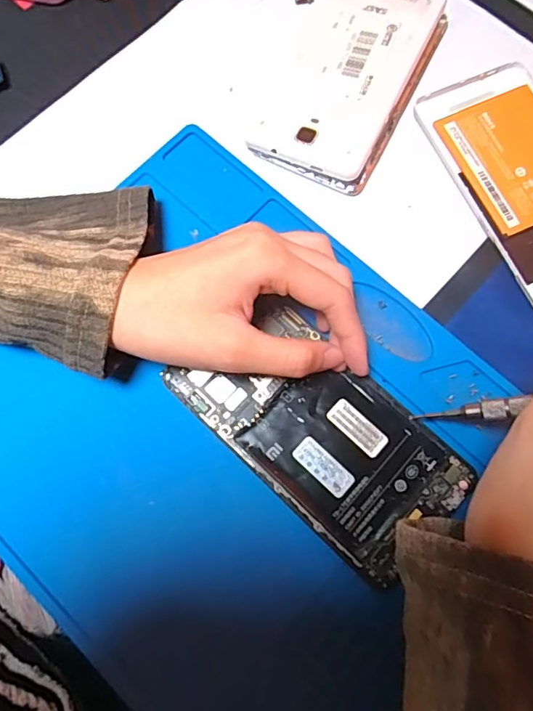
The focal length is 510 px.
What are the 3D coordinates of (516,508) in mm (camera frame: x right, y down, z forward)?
(87, 53, 180)

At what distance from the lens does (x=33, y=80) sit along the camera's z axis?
12.15 inches

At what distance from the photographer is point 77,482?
25.2 cm

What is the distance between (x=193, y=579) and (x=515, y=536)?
0.143 meters

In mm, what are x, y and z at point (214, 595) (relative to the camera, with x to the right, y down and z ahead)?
(-24, 111, 242)

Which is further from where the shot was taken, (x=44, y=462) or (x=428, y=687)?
(x=44, y=462)

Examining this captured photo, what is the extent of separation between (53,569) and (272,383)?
13.4cm

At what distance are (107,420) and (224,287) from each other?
9.9 centimetres

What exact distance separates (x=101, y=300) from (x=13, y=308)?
4.2cm

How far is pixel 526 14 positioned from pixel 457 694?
1.251 feet

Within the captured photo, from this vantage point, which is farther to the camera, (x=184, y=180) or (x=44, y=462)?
(x=184, y=180)

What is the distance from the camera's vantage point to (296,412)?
10.04 inches

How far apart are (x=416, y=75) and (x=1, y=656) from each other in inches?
17.73

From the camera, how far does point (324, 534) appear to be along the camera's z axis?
24.2cm

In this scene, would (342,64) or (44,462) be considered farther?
(342,64)

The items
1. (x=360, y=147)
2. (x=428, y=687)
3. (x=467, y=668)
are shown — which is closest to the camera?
(x=467, y=668)

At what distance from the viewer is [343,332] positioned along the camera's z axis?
0.770 feet

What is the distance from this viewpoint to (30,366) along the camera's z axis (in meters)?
0.265

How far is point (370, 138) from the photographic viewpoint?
278 millimetres

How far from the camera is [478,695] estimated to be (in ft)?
0.582

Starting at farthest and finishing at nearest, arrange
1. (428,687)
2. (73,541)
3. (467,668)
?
1. (73,541)
2. (428,687)
3. (467,668)

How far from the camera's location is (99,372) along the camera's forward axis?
23.2cm

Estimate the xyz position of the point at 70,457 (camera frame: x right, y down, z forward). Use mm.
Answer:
(-97, 50, 256)
